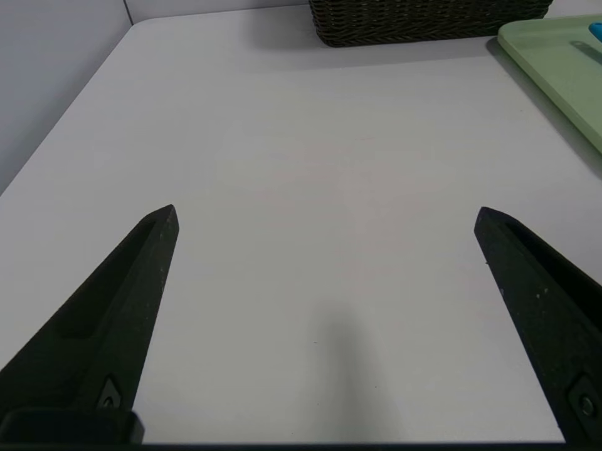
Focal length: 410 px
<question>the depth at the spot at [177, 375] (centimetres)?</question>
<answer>about 18.8 cm</answer>
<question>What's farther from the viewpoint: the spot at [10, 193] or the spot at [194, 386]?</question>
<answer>the spot at [10, 193]</answer>
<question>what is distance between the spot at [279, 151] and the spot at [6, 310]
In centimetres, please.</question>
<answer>about 20.3 cm</answer>
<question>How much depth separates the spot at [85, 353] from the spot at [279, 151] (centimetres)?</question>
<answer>about 24.1 cm</answer>
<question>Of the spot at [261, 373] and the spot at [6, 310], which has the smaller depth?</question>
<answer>the spot at [261, 373]</answer>
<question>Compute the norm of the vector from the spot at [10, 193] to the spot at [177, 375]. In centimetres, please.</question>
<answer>about 22.0 cm</answer>
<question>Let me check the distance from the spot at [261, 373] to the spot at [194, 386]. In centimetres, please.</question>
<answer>about 3.1 cm</answer>
